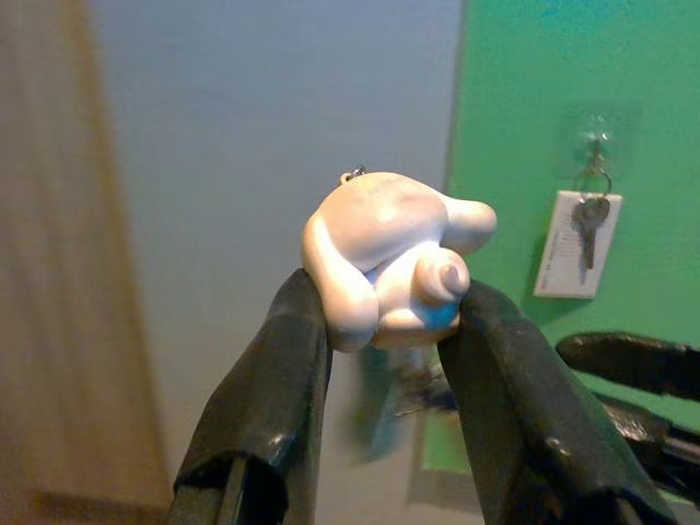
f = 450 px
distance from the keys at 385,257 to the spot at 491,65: 0.280 meters
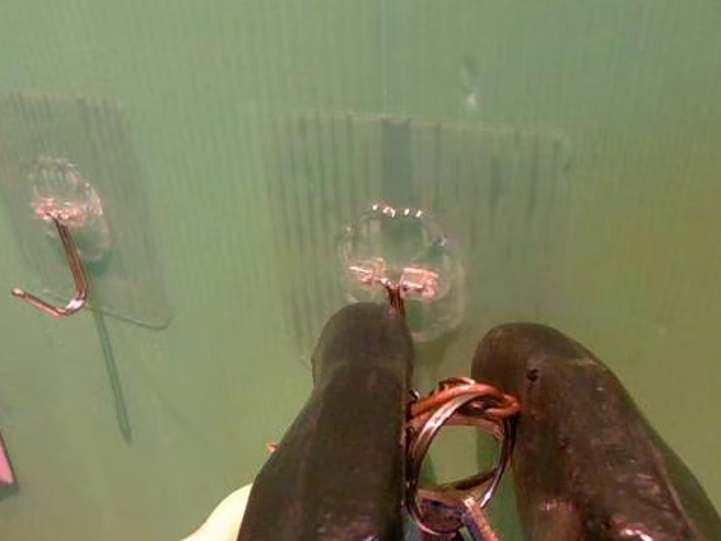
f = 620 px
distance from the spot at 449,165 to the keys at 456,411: 0.041 meters
